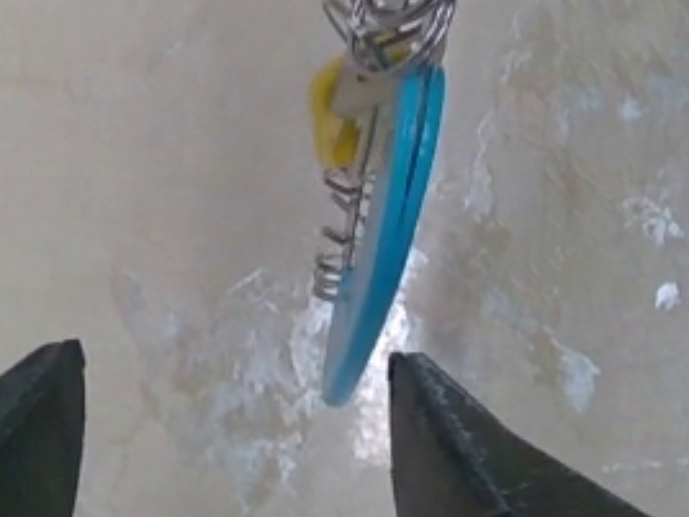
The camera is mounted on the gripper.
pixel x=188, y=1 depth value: 46 cm
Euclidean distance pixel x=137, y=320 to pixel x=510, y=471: 35 cm
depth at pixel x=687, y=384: 39 cm
